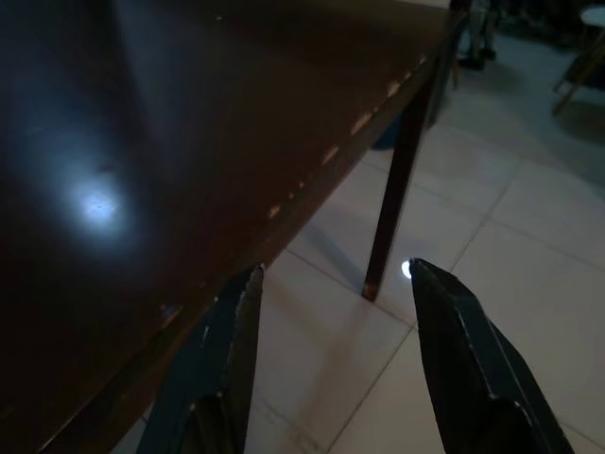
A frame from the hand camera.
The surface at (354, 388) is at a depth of 81.1 centimeters.
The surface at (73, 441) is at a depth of 13.8 centimeters.
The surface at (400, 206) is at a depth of 75.1 centimeters.
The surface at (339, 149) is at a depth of 27.3 centimeters.
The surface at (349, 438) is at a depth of 74.3 centimeters.
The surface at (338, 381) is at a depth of 81.8 centimeters.
